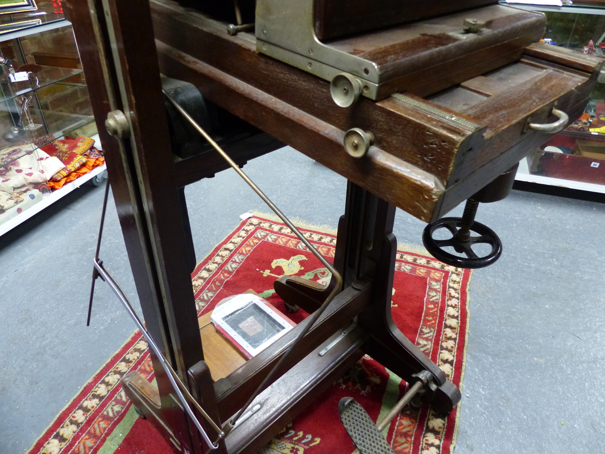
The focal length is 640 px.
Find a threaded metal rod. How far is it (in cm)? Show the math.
Pixel: (468, 219)
Edges: (461, 240), (474, 199)
Apparent span = sqrt((474 - 461)**2 + (240 - 199)**2) = 43 px
True span ~ 7.7 cm
Depth = focal length * true span / apparent span = 640 * 7.7 / 43 = 114.6 cm
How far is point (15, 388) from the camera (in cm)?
153.9
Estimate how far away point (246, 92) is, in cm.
88.0
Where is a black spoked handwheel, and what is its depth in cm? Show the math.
Pixel: (462, 243)
Edges: (422, 235), (501, 251)
Apparent span = sqrt((501 - 422)**2 + (251 - 235)**2) = 81 px
True span ~ 14.8 cm
Depth = focal length * true span / apparent span = 640 * 14.8 / 81 = 116.9 cm
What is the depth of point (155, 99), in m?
0.84
